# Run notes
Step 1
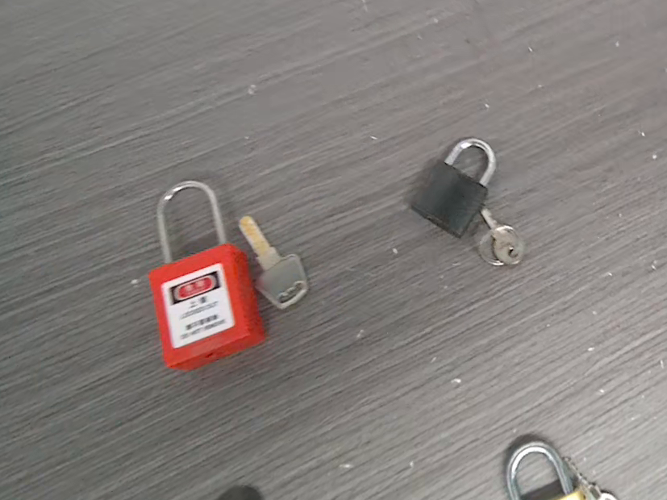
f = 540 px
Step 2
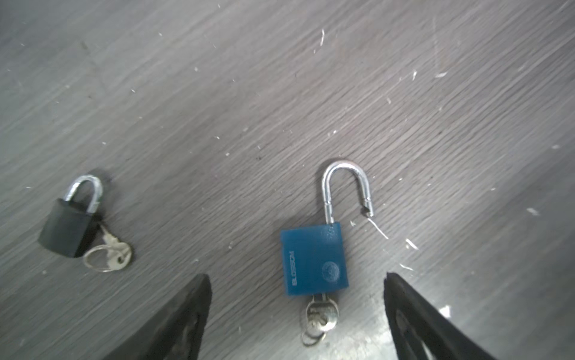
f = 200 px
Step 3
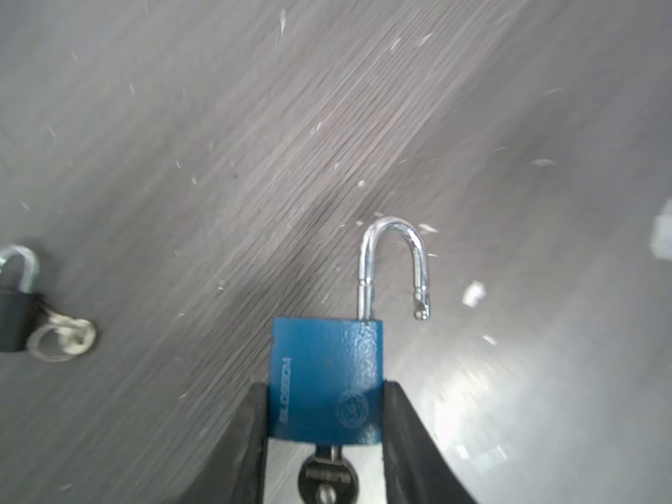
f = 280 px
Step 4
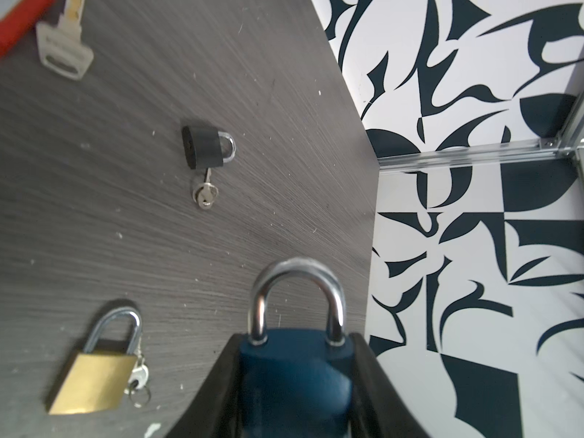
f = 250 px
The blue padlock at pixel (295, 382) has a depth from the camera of 8 centimeters.
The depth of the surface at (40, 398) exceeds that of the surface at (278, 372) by 5 centimeters.
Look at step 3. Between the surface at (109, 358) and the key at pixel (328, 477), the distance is 13 centimeters.
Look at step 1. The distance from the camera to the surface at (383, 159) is 31 centimeters.
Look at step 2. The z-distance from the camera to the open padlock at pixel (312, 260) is 12 centimeters.
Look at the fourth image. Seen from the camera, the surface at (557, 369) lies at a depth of 47 centimeters.
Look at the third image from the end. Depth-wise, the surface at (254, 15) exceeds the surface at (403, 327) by 8 centimeters.
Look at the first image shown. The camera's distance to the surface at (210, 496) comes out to 29 centimeters.
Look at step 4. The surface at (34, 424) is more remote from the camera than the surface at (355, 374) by 5 centimeters.
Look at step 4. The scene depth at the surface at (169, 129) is 19 centimeters.
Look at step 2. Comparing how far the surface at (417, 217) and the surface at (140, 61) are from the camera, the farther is the surface at (140, 61).
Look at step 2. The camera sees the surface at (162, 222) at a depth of 14 centimeters.
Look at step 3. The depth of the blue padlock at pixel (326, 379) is 9 centimeters.
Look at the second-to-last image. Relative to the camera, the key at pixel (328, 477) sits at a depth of 9 centimeters.
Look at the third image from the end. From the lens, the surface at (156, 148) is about 15 centimeters away.
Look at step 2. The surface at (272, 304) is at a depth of 13 centimeters.
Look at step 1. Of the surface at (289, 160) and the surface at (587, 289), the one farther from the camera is the surface at (289, 160).
